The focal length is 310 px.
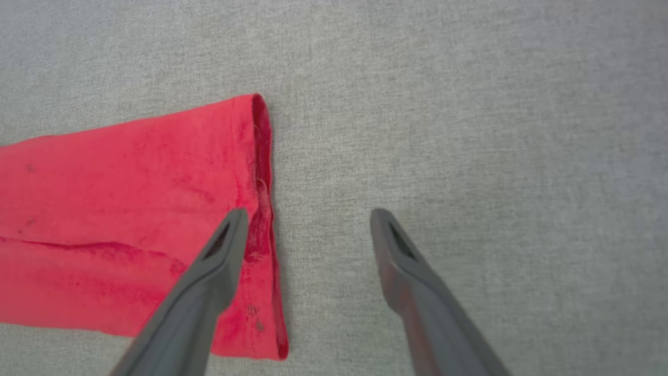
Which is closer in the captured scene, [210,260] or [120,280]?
[210,260]

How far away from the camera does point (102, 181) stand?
0.590ft

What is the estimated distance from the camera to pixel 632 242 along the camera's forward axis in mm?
145

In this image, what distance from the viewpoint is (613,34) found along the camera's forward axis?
0.166 metres

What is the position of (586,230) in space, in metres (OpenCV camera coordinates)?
(0.115, 0.019, 0.149)

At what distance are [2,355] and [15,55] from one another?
10.06 inches

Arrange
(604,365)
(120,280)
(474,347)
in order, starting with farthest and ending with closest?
1. (120,280)
2. (604,365)
3. (474,347)

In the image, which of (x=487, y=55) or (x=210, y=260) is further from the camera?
(x=487, y=55)

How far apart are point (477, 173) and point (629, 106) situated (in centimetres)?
7.7

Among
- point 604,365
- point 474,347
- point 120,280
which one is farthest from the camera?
point 120,280

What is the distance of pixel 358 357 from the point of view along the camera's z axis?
15.5cm

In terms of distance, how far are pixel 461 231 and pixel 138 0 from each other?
0.283m

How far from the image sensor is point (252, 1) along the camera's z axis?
206 millimetres

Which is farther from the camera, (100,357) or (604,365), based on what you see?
(100,357)

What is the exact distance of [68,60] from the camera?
0.754 ft

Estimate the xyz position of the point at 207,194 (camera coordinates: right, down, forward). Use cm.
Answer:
(-7.0, 0.3, 16.7)

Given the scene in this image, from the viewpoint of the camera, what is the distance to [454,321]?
0.068m

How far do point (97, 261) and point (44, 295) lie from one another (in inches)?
1.92

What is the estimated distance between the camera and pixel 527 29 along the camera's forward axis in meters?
0.172

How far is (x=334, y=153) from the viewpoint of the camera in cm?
17.3

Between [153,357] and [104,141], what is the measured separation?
0.180m

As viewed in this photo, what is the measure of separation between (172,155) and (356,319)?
13.7 centimetres

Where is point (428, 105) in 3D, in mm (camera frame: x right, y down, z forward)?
(49, -44, 171)
